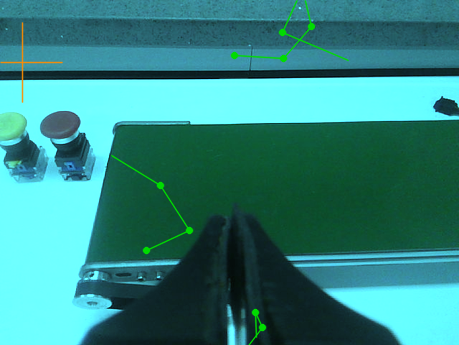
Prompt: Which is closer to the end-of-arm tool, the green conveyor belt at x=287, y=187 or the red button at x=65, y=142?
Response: green conveyor belt

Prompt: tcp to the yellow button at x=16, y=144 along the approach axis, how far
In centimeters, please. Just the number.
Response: 24.5

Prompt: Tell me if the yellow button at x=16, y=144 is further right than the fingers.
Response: no

